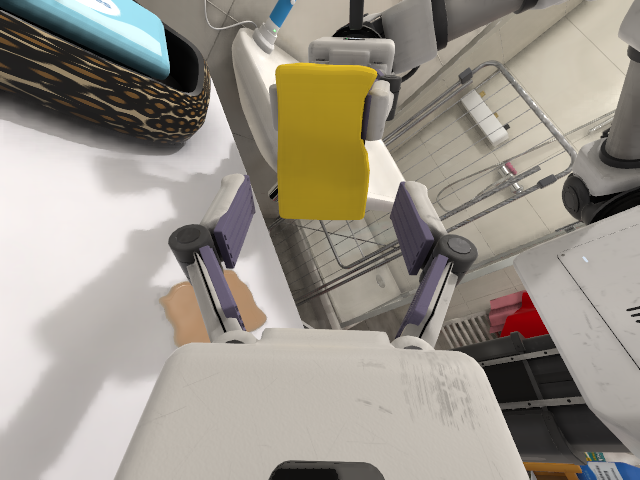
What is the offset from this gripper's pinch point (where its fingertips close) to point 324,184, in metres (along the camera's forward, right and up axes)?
(0.026, 0.001, 0.016)

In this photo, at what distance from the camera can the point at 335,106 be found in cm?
13.5

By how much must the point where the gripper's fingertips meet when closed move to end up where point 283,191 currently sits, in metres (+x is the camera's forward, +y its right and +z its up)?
(0.029, -0.026, 0.012)

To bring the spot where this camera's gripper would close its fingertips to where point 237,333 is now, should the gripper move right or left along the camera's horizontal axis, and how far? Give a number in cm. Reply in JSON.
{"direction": "left", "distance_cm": 2.5}

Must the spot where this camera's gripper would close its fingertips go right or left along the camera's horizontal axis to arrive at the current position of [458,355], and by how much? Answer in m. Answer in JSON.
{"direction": "right", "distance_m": 0.029}

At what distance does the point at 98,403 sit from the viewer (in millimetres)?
144

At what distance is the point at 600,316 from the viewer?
1.085ft

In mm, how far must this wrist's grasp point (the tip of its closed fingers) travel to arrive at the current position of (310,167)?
33

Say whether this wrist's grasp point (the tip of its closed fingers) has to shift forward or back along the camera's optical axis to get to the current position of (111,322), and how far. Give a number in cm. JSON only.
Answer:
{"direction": "forward", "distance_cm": 2.9}

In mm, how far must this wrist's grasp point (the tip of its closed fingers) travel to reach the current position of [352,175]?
37

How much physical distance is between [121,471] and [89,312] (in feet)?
0.540

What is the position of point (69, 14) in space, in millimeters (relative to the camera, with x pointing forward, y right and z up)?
(178, -177, 159)

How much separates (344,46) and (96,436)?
307 millimetres

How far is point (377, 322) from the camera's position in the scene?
1.829m

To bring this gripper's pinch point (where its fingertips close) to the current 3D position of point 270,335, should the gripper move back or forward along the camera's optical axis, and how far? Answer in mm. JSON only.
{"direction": "back", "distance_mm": 73}

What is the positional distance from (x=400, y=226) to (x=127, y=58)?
257mm

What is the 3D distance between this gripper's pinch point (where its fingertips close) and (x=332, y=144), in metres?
0.039

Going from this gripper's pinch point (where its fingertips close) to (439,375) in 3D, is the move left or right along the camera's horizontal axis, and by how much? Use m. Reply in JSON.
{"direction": "right", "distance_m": 0.023}

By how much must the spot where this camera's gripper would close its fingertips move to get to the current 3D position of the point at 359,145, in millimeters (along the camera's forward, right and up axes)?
(14, 21, 37)

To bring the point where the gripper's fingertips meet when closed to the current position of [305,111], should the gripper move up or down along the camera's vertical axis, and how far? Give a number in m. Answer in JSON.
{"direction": "up", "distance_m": 0.050}
